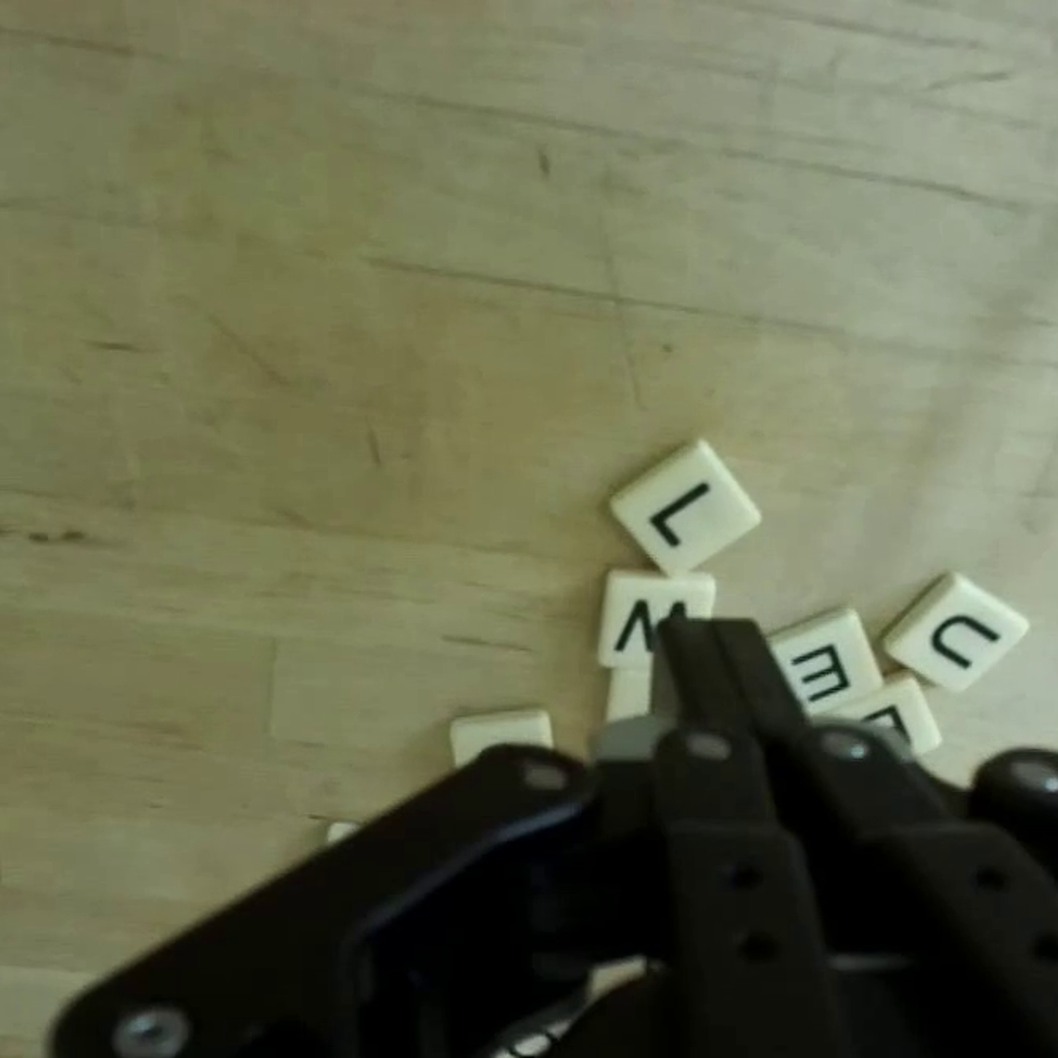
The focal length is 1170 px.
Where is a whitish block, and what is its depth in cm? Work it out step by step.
Location: (682, 507)
Opposite edges: (639, 543), (732, 477)
Apparent span = √((732 − 639)² + (543 − 477)²) = 114 px
Real span ≈ 1.9 cm
Distance from the camera = focal length × real span / apparent span = 1170 × 1.9 / 114 = 19.5 cm
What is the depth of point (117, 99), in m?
0.160
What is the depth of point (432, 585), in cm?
20.4
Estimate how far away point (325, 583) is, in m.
0.203
